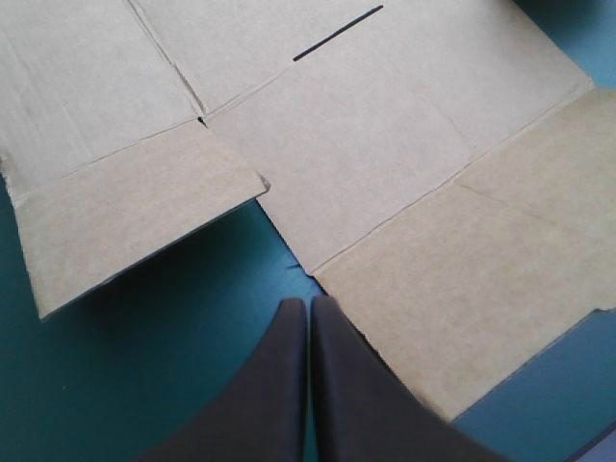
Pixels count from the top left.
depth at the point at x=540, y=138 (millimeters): 229
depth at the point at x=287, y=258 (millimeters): 221
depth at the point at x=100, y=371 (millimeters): 211
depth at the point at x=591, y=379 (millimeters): 200
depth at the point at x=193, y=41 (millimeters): 258
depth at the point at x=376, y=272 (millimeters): 216
